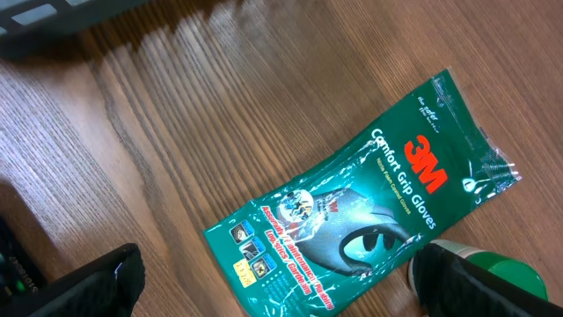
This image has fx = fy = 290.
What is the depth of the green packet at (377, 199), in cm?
28.5
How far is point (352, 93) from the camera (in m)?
0.297
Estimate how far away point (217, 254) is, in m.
0.246
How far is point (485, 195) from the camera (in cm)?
28.8
